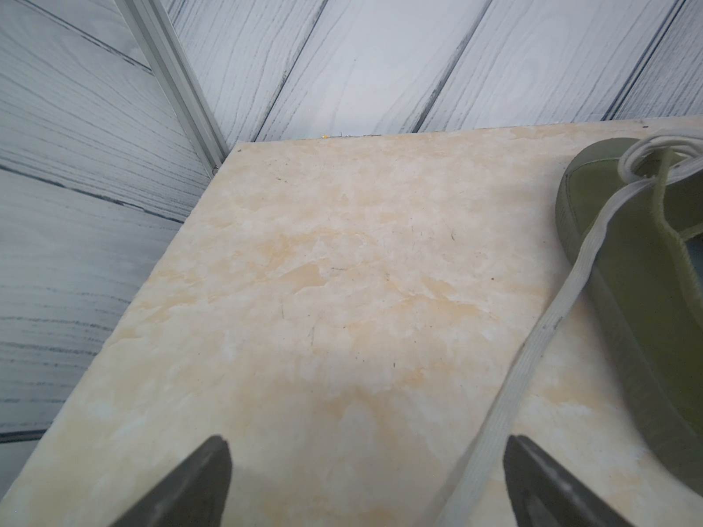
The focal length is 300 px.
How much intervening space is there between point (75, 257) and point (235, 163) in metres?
0.188

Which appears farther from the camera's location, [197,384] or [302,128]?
[302,128]

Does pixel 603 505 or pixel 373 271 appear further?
pixel 373 271

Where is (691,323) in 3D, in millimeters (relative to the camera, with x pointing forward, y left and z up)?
(138, -164, -27)

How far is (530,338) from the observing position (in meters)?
0.189

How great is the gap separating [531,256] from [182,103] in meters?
0.433

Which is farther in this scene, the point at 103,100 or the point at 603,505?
the point at 103,100

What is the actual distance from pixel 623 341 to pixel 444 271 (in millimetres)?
112

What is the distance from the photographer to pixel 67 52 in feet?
0.894

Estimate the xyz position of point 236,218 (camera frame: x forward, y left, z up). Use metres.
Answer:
(0.307, 0.118, 0.043)

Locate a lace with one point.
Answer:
(543, 332)

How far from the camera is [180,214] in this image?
386 millimetres

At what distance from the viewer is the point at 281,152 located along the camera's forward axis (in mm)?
384

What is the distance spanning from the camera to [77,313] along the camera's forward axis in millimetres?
268

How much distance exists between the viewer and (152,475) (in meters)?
0.163

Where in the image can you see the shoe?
(657,327)

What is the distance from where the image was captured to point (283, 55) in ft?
1.181

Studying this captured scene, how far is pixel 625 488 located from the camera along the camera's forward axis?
0.447 feet

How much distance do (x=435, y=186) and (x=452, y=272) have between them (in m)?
0.107
